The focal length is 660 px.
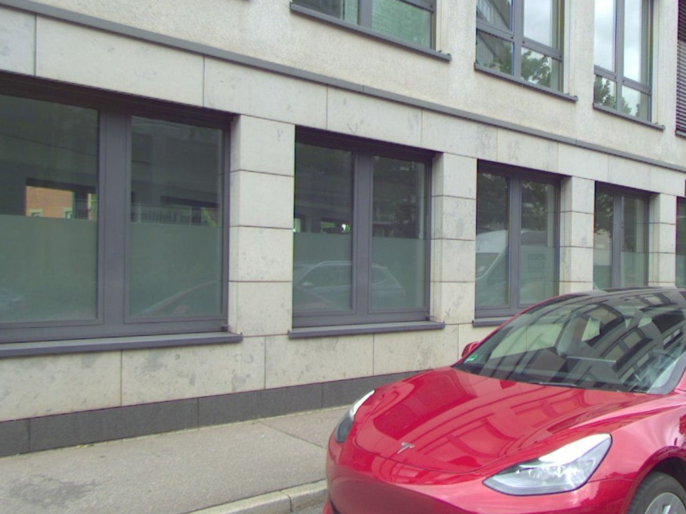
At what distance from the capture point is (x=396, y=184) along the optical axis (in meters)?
12.2

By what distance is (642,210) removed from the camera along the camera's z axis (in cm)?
1137

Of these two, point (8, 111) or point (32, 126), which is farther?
point (32, 126)

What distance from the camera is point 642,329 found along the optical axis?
18.0ft

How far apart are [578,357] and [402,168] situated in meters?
6.33

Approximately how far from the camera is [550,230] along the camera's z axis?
9712 mm

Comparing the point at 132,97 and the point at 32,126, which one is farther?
the point at 32,126

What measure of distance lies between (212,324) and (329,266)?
1.49 m

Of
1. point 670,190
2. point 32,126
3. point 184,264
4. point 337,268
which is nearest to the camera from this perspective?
point 184,264

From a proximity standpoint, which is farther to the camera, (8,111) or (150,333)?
(8,111)

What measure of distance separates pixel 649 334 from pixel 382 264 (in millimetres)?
3040

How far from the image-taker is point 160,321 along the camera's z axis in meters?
5.88

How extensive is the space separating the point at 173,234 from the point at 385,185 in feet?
21.6

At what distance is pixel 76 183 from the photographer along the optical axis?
1209 centimetres

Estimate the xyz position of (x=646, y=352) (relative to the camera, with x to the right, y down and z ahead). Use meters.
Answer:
(2.59, 0.78, 5.42)

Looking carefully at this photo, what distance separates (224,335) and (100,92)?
2244 mm

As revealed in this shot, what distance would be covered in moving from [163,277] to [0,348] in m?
1.42

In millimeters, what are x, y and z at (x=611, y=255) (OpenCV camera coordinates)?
(4400, -31, 10462)

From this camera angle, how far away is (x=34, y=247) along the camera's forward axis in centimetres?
535

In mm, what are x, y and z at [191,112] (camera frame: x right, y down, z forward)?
(-1370, -1263, 6074)

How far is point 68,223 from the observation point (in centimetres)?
551

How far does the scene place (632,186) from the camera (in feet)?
35.1

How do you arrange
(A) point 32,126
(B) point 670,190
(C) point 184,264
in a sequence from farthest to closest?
(B) point 670,190 → (A) point 32,126 → (C) point 184,264
